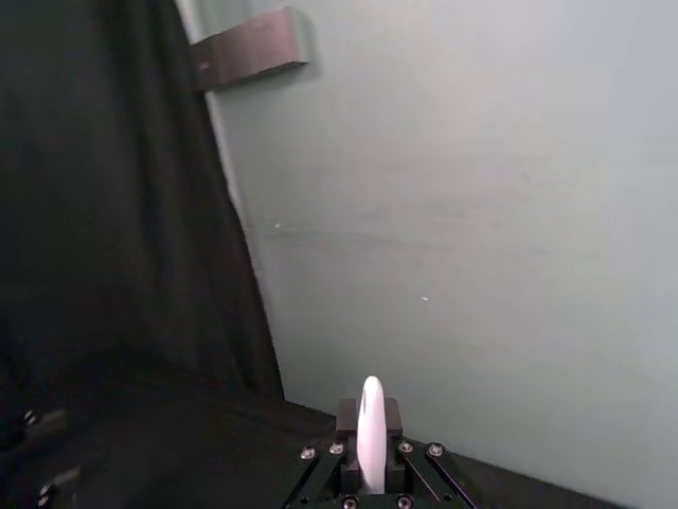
| point (x=591, y=212) camera range | 586 mm |
| closer: point (x=175, y=355) or point (x=288, y=415) | Point (x=288, y=415) |
| closer: point (x=320, y=426) or point (x=183, y=30) | Point (x=320, y=426) |
| point (x=178, y=212) distance to camera | 903 mm |
| sensor-to-point (x=185, y=63) distance | 838 mm |
| straight-line distance point (x=288, y=415) to point (x=320, y=426) | 56 mm |
